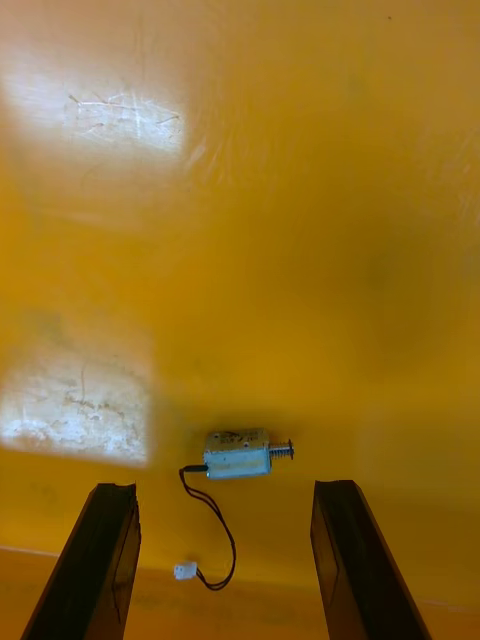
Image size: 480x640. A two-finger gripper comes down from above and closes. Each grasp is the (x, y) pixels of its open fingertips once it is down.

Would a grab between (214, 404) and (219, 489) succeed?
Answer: Yes

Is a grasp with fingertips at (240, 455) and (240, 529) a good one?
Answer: No

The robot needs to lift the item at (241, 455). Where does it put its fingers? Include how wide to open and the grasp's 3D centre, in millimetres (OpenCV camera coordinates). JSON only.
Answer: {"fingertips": [[246, 405], [250, 488]], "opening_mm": 34, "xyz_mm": [6, 46, 132]}

